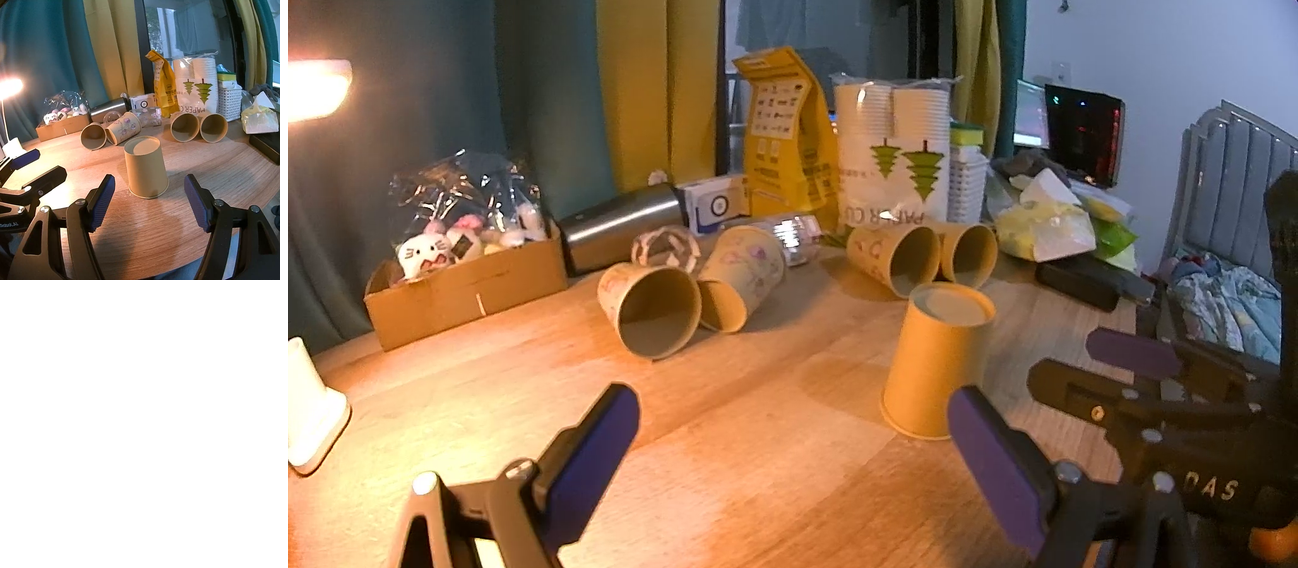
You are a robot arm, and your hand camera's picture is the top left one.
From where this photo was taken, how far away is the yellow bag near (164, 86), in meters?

The yellow bag near (164, 86) sits about 0.450m away.

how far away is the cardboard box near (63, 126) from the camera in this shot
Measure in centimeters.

Its depth is about 47.5cm.

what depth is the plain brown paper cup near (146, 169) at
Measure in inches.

The depth is 6.8in.

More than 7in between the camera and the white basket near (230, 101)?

Yep.

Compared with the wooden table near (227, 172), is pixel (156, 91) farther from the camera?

Yep.

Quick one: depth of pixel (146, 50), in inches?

I'd estimate 22.1in.

